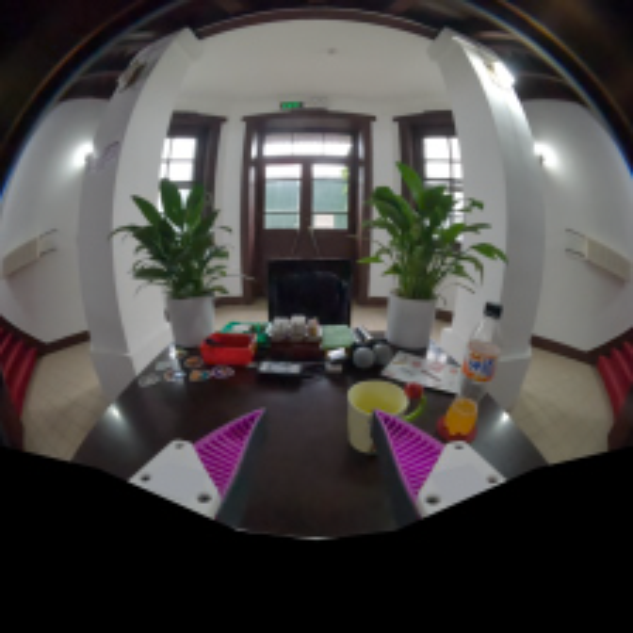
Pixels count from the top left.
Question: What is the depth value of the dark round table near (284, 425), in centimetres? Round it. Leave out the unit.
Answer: 42

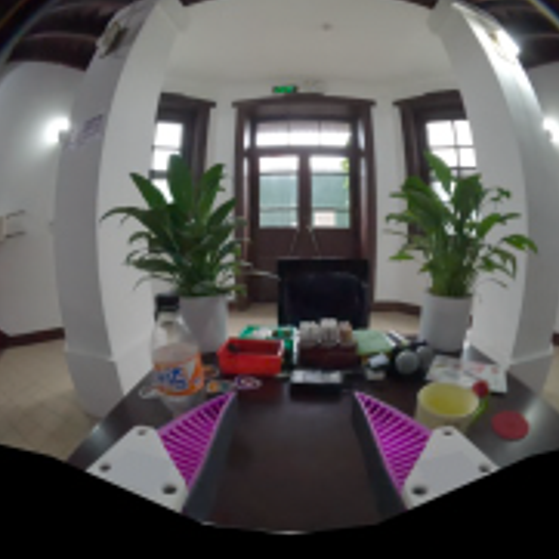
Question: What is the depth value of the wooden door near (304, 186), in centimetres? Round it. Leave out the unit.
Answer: 383

